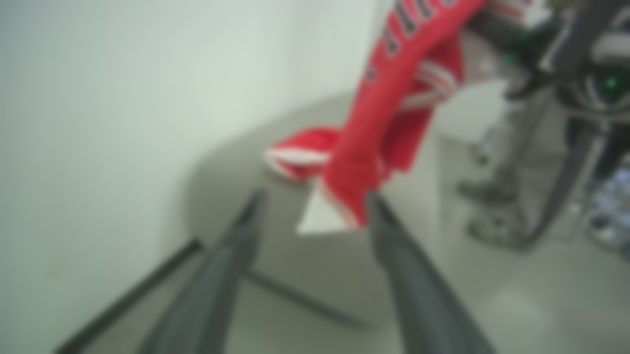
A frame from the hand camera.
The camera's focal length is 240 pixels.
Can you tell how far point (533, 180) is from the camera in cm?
81.1 cm
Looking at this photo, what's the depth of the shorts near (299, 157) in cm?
45.1 cm
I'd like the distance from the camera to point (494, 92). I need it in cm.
164.7 cm
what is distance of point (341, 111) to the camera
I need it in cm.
98.8 cm
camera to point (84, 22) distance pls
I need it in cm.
31.2 cm
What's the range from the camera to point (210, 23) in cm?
50.6 cm
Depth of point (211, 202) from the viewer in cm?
52.2 cm
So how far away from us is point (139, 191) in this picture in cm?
48.8 cm
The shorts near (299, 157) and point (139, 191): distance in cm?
35.4 cm
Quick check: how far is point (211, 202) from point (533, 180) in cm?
104.6 cm
